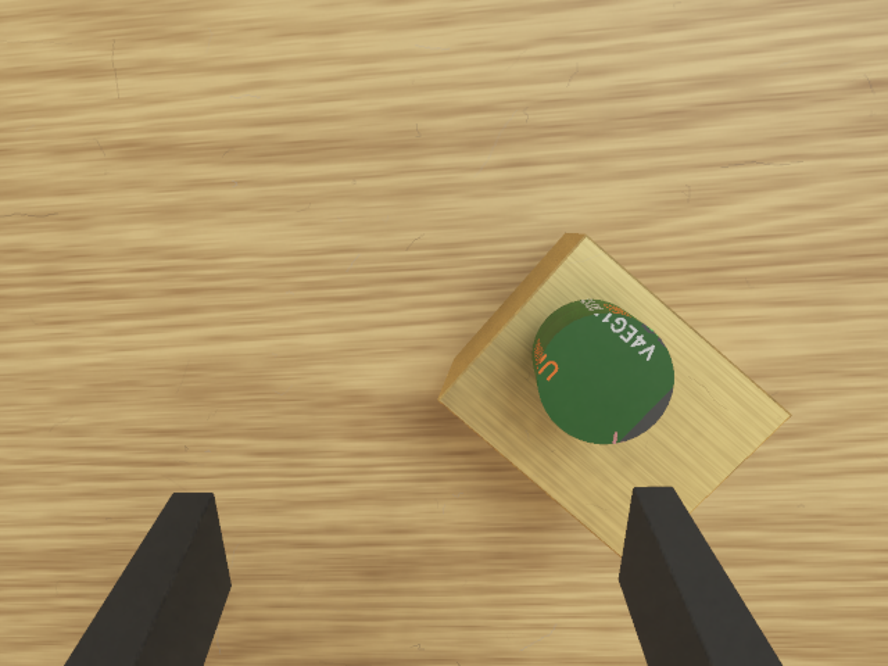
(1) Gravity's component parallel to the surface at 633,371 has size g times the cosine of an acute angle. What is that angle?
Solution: About 90 degrees.
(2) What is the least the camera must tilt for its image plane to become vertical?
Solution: About 79 degrees.
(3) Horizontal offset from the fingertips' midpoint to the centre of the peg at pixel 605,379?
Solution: About 3.7 cm.
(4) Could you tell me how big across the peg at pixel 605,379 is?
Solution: About 2.6 cm.
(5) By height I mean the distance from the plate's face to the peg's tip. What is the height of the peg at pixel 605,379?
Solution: About 2.5 cm.
